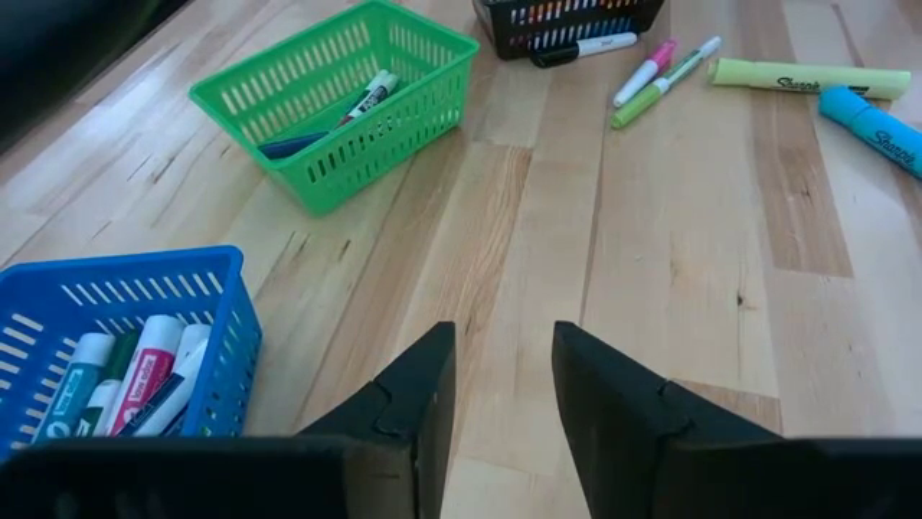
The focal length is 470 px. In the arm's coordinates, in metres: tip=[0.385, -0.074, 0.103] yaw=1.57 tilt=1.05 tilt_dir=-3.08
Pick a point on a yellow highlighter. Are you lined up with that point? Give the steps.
Yellow highlighter: pixel (872, 84)
Going straight down, the gripper lands at: (517, 479)
Gap right in the picture ≈ 0.250 m
Gap up in the picture ≈ 0.232 m
Picture right, in the arm's axes = (cos(yaw), sin(yaw)) = (cos(1.57), sin(1.57)) = (0.001, 1.000)
Picture up, in the arm's axes = (-sin(yaw), cos(yaw)) = (-1.000, 0.001)
Move = gap right * picture right + gap up * picture up = 0.250 * (0.001, 1.000) + 0.232 * (-1.000, 0.001) = (-0.232, 0.250) m
Goal = tip + move = (0.385, -0.074) + (-0.232, 0.250) = (0.153, 0.176) m
Length of the move = sqrt((-0.232)^2 + 0.250^2) = 0.341 m
Lined up (within 0.02 m)? 0.341 >= 0.02, so no
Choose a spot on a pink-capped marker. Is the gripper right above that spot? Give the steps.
Pink-capped marker: pixel (654, 65)
Going straight down, the gripper lands at: (517, 479)
Gap right in the picture ≈ 0.120 m
Gap up in the picture ≈ 0.272 m
Picture right, in the arm's axes = (cos(yaw), sin(yaw)) = (cos(1.57), sin(1.57)) = (0.001, 1.000)
Picture up, in the arm's axes = (-sin(yaw), cos(yaw)) = (-1.000, 0.001)
Move = gap right * picture right + gap up * picture up = 0.120 * (0.001, 1.000) + 0.272 * (-1.000, 0.001) = (-0.272, 0.120) m
Goal = tip + move = (0.385, -0.074) + (-0.272, 0.120) = (0.113, 0.046) m
Length of the move = sqrt((-0.272)^2 + 0.120^2) = 0.297 m
Lined up (within 0.02 m)? 0.297 >= 0.02, so no
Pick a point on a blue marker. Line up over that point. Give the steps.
Blue marker: pixel (879, 129)
Going straight down, the gripper lands at: (517, 479)
Gap right in the picture ≈ 0.231 m
Gap up in the picture ≈ 0.186 m
Picture right, in the arm's axes = (cos(yaw), sin(yaw)) = (cos(1.57), sin(1.57)) = (0.001, 1.000)
Picture up, in the arm's axes = (-sin(yaw), cos(yaw)) = (-1.000, 0.001)
Move = gap right * picture right + gap up * picture up = 0.231 * (0.001, 1.000) + 0.186 * (-1.000, 0.001) = (-0.186, 0.231) m
Goal = tip + move = (0.385, -0.074) + (-0.186, 0.231) = (0.199, 0.157) m
Length of the move = sqrt((-0.186)^2 + 0.231^2) = 0.297 m
Lined up before moving (within 0.02 m)? 0.297 >= 0.02, so no
